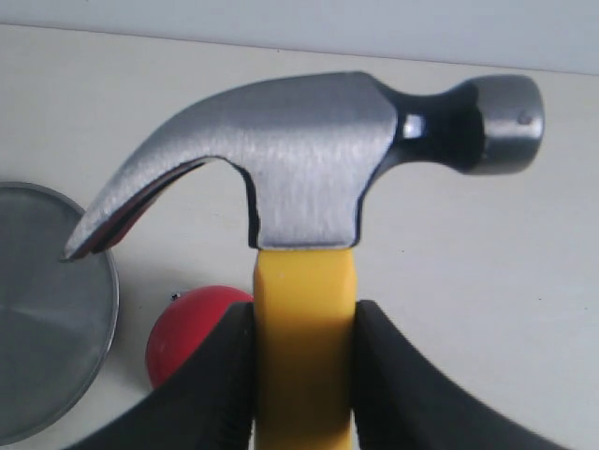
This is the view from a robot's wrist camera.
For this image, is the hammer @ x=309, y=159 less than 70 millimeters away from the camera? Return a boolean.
false
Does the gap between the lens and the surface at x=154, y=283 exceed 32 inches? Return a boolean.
false
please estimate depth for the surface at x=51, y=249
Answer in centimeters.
38.6 centimeters
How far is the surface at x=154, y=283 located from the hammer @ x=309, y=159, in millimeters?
321 millimeters
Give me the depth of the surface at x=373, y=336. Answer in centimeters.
9.6 centimeters
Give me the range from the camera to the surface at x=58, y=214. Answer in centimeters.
38.7 centimeters
